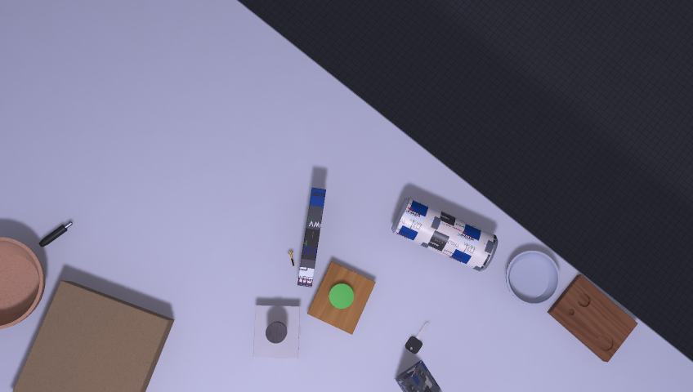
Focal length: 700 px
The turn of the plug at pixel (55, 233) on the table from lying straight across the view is 38 deg.
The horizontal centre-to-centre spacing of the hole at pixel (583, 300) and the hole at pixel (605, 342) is 6 centimetres.
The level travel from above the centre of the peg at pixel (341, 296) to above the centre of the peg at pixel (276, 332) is 9 centimetres.
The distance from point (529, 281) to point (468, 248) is 11 centimetres.
